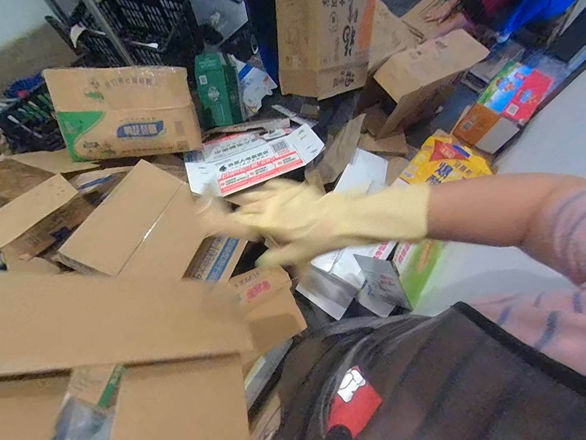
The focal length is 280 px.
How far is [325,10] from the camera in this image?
1.011 m

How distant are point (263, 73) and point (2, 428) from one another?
173.2cm

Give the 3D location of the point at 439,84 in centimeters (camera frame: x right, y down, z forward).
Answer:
(69.0, -63.7, 130.0)

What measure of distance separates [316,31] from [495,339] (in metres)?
1.156

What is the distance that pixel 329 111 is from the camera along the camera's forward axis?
157.4 centimetres

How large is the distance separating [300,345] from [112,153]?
976 mm

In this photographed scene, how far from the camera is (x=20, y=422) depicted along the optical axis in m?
0.313

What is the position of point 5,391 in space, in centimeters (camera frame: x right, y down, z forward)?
(-32.3, 19.2, 31.7)

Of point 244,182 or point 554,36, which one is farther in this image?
point 554,36

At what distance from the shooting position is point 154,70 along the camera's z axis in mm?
913

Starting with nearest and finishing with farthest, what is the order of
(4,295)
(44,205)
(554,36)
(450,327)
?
(450,327)
(4,295)
(44,205)
(554,36)

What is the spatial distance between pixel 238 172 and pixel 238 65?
3.042 feet

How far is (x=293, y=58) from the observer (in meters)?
1.126

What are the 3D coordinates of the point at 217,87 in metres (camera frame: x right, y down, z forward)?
(-0.376, -0.662, 1.384)

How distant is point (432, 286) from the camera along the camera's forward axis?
99.4 centimetres

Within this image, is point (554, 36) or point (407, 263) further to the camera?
point (554, 36)

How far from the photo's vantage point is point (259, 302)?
1.030m

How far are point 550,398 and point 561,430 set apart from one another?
0.015m

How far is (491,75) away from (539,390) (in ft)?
6.637

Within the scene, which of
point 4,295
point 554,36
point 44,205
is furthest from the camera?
point 554,36

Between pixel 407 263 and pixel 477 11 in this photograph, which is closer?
pixel 407 263

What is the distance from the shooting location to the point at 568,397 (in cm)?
14.3

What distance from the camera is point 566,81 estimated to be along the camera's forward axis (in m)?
0.888
